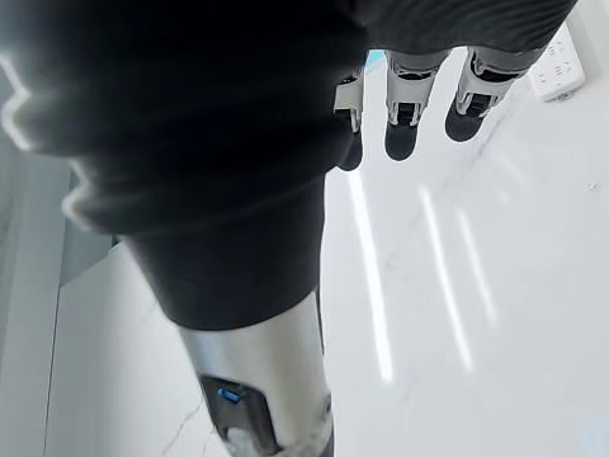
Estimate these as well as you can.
Input: Please tell me whether point (468, 182) or point (343, 329) is farther from the camera.
Output: Point (343, 329) sits farther back.
Input: Between point (1, 282) and point (343, 329), what's the distance? Round it.
Output: Estimated: 147 cm.
Input: For this image, determine the depth of point (27, 52). Round it.
Output: Around 4 cm.
Input: How far away does point (472, 170) sit from the point where this was shot? Round it.
Output: It's roughly 71 cm from the lens.
